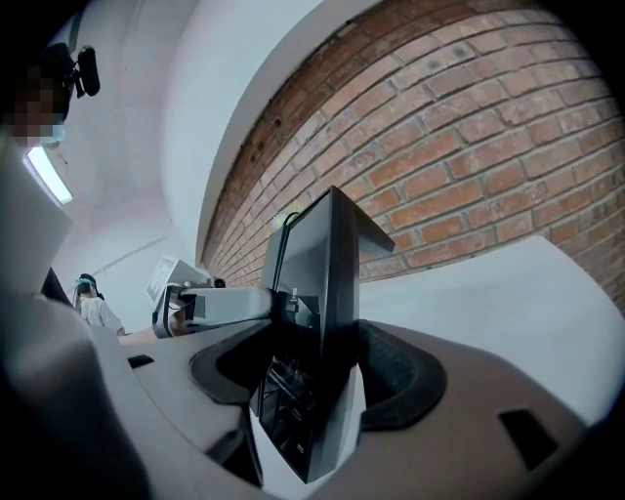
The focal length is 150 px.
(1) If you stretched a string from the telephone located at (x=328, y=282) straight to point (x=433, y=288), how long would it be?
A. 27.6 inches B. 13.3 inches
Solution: B
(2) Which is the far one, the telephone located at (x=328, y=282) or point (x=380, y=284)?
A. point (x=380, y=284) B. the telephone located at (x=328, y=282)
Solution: A
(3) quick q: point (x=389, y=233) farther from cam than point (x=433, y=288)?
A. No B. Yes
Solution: B
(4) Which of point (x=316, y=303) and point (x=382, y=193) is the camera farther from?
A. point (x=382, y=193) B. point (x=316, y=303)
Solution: A
